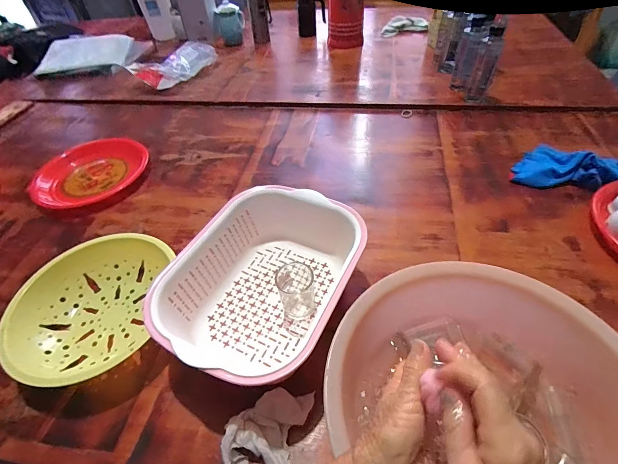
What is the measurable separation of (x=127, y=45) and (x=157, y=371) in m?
1.339

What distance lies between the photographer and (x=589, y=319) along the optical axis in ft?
1.230

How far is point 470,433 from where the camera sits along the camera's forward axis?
0.229 metres

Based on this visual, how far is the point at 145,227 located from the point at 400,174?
55.6cm

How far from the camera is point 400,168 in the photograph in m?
0.744

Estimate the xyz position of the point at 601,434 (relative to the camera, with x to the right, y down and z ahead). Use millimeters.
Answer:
(310, 215, 344)

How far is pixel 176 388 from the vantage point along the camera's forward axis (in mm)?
460

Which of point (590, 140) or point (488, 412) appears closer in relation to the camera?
point (488, 412)

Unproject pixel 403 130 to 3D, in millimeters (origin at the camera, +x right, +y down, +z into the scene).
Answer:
(242, -261, 847)

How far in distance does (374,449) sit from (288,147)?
70.8 centimetres

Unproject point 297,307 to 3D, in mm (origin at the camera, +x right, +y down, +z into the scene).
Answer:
(-18, 118, 512)

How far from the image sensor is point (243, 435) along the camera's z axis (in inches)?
15.26

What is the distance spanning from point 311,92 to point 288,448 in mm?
931

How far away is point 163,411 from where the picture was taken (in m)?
0.439

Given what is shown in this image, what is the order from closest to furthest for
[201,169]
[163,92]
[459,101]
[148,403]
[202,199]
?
[148,403]
[202,199]
[201,169]
[459,101]
[163,92]

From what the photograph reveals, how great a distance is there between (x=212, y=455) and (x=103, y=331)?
0.272 meters

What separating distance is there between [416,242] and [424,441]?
386 millimetres

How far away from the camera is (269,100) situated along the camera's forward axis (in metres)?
1.022

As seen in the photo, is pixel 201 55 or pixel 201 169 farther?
pixel 201 55

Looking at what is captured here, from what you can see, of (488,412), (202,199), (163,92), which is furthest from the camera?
(163,92)

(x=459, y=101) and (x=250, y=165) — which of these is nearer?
(x=250, y=165)

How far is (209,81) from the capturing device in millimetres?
1108

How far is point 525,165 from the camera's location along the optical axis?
27.87 inches
